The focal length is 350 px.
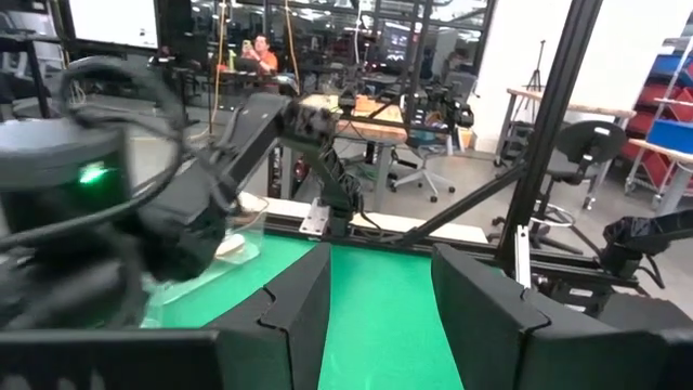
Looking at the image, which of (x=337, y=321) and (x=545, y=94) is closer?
(x=337, y=321)

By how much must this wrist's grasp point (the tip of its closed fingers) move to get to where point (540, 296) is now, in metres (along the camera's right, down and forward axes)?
(0.029, 0.001, -0.039)

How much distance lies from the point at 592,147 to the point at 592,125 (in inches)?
5.54

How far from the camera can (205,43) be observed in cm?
363.0

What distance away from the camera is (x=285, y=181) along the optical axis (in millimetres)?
2247

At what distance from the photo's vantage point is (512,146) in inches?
171.31

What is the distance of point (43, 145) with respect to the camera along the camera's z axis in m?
0.176

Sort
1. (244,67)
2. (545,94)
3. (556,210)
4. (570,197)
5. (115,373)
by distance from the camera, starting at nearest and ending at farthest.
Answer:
(115,373), (545,94), (556,210), (570,197), (244,67)

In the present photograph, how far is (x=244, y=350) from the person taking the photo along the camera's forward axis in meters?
0.041

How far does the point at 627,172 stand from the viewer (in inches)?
171.65

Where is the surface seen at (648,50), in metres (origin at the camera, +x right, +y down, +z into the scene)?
(3.087, -1.533, 3.598)

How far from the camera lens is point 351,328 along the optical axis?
53.5 centimetres

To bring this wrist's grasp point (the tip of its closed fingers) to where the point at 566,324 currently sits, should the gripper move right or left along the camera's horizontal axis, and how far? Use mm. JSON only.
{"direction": "right", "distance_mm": 27}

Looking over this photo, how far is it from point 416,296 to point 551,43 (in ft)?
15.157

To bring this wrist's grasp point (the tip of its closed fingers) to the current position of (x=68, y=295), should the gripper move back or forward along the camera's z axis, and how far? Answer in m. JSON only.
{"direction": "forward", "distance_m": 0.077}

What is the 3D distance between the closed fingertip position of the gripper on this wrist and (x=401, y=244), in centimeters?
65.6

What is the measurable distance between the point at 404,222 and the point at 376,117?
1488 millimetres

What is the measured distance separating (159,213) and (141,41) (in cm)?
512.4

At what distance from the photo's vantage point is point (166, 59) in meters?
3.766

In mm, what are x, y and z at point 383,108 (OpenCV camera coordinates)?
(229, -606, 2378)

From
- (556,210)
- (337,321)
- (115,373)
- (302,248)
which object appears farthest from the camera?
(556,210)

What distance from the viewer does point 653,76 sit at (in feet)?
12.193

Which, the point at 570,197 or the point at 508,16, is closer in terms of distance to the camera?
the point at 570,197

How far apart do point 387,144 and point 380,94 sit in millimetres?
919

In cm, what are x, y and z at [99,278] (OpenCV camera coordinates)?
(-14.4, 4.6, 20.0)

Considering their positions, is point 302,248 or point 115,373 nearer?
point 115,373

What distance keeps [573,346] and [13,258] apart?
0.851 ft
